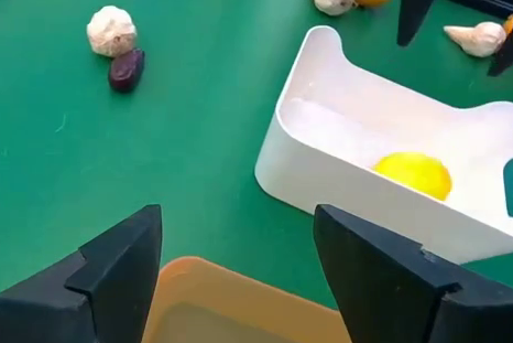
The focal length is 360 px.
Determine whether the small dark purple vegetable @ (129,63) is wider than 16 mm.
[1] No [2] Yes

2

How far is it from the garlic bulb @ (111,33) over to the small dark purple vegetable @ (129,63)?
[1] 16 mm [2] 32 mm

2

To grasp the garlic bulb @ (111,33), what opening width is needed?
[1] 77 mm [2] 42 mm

2

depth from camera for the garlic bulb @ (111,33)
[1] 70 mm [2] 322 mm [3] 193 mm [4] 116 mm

2

